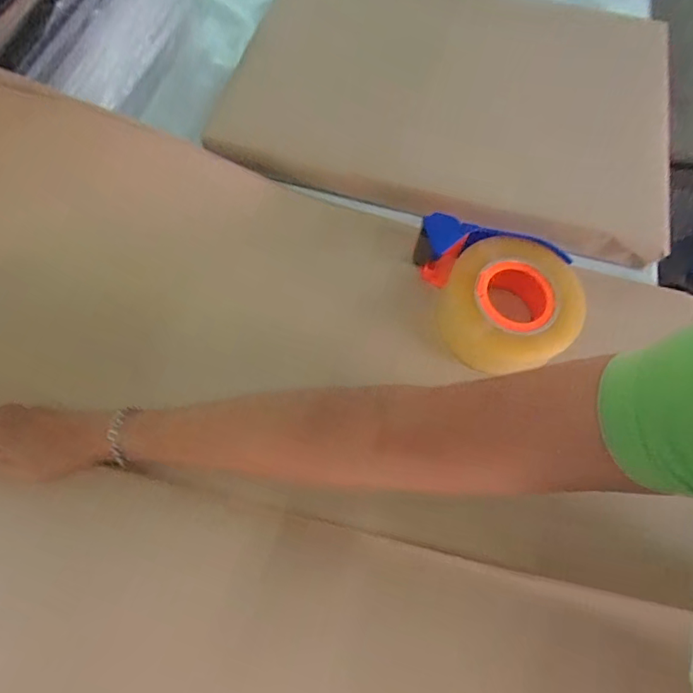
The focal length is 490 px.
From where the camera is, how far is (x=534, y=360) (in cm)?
44.9

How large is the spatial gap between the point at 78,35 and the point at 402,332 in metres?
0.44

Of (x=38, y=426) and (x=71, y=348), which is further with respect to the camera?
(x=71, y=348)

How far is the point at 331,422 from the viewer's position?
0.34m

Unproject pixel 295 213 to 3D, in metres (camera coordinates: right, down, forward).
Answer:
(-0.055, -0.142, 0.527)

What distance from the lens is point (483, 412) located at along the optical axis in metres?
0.30

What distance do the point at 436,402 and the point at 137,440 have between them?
21.9 cm

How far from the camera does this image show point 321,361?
51.7cm

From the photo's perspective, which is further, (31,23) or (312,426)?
(31,23)

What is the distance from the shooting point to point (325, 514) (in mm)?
424

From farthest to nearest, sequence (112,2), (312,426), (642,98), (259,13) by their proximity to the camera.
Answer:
(642,98) > (259,13) > (112,2) > (312,426)

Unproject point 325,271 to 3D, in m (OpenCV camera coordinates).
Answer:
(-0.022, -0.080, 0.523)

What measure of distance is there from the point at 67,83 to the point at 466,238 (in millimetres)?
421

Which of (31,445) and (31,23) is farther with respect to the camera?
(31,23)

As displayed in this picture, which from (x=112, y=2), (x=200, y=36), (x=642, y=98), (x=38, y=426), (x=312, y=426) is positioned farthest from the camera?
(x=642, y=98)

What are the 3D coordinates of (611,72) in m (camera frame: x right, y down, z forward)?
(0.394, -0.407, 0.722)

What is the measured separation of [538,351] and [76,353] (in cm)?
42.9

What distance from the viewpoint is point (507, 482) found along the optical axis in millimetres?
290

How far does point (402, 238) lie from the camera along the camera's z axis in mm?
535

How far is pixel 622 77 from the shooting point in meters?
0.74

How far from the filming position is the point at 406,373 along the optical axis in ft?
1.66

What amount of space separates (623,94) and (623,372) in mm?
755

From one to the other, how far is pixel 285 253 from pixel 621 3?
2.283ft
